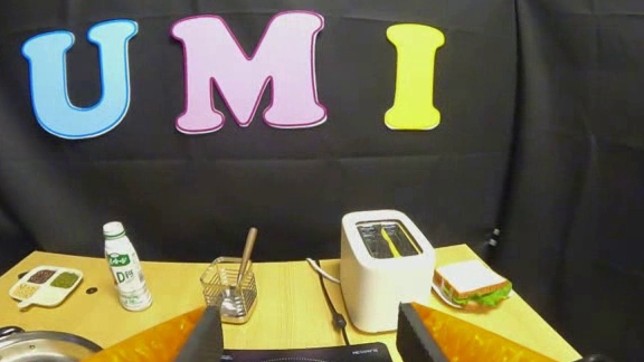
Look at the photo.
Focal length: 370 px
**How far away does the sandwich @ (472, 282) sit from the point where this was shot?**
About 62.2 cm.

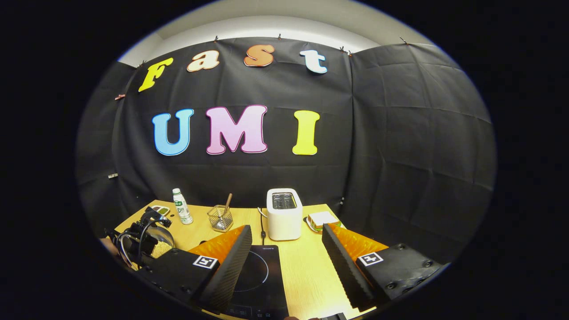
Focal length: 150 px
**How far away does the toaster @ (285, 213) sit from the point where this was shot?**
About 46.3 cm.

